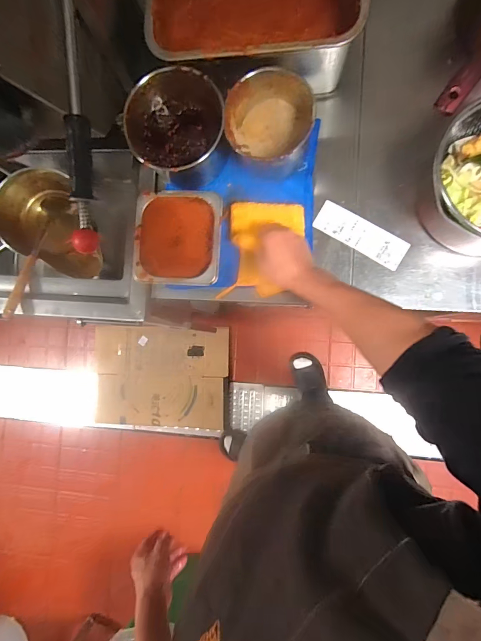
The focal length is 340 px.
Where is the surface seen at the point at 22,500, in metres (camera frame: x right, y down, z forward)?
(-1.073, 0.892, 1.711)

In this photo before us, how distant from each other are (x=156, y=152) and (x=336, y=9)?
1.362 ft

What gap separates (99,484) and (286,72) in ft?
5.93

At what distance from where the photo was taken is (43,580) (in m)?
1.65

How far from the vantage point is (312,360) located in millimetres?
1375

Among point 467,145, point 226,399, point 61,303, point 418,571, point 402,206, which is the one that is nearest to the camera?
point 418,571

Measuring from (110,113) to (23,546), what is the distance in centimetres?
199.3

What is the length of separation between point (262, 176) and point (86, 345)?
1.27 metres

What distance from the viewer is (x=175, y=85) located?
63.7 centimetres

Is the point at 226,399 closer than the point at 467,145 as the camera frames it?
No

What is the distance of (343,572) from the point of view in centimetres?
21.6

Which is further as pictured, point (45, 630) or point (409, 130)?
point (45, 630)

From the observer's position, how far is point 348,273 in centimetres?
64.9

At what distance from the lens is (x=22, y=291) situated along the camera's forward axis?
0.75 metres

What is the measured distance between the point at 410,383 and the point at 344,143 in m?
0.51

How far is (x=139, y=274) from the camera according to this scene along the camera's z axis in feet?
2.14

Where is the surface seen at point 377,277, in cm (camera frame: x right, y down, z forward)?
(25.8, -8.0, 64.0)

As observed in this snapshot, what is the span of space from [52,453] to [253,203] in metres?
1.62

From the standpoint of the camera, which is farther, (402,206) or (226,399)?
(226,399)

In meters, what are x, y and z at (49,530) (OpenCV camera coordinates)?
(-0.935, 1.035, 1.696)

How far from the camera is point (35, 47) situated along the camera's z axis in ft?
1.52

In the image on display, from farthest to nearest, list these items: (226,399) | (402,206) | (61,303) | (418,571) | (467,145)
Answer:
(226,399), (61,303), (402,206), (467,145), (418,571)

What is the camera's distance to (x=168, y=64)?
57.5 cm
